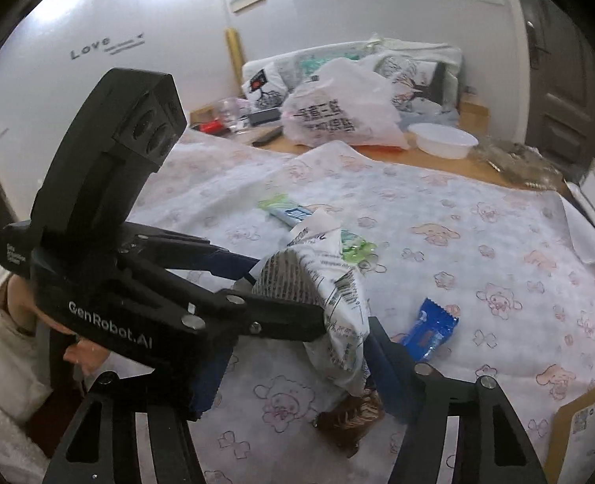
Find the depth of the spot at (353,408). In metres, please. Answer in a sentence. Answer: The spot at (353,408) sits 0.105 m from the camera.
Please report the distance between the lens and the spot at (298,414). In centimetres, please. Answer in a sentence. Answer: The estimated depth of the spot at (298,414) from the camera is 11.7 cm.
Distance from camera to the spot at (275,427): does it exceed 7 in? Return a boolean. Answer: false
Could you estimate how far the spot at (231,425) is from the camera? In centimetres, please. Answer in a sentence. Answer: The spot at (231,425) sits 11.4 cm from the camera.
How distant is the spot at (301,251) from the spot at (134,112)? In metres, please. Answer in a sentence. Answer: The Euclidean distance from the spot at (134,112) to the spot at (301,251) measures 0.108 m.
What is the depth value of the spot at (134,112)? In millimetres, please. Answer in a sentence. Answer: The estimated depth of the spot at (134,112) from the camera is 70 mm.
